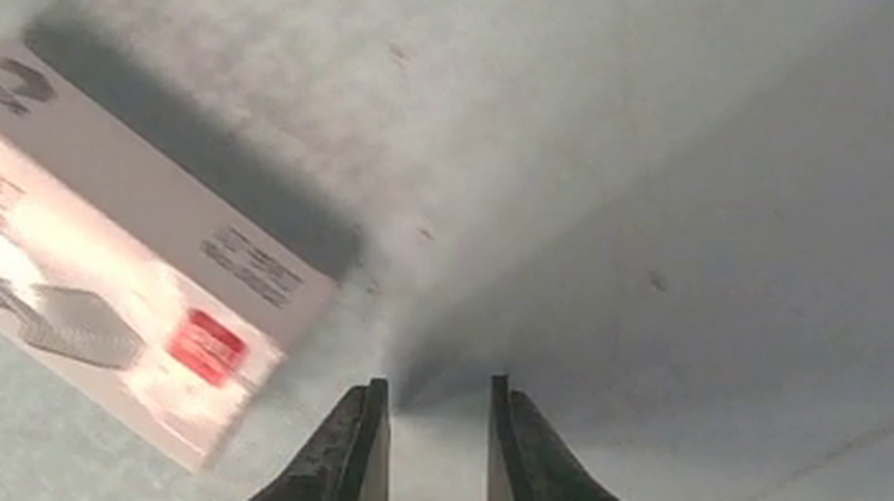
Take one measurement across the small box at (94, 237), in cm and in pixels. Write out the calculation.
Physical size ≈ 3.1 cm
Edges: (17, 340), (159, 153)
Size in pixels = √((159 - 17)² + (340 - 153)²) = 235 px
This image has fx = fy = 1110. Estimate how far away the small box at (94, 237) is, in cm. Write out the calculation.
Distance from the camera = focal length × physical size / size in pixels = 1110 × 3.1 / 235 = 14.6 cm
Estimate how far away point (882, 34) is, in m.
0.12
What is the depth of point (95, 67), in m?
0.14
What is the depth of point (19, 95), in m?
0.14
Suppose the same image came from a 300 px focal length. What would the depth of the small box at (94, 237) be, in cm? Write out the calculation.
Distance from the camera = focal length × physical size / size in pixels = 300 × 3.1 / 235 = 4.0 cm
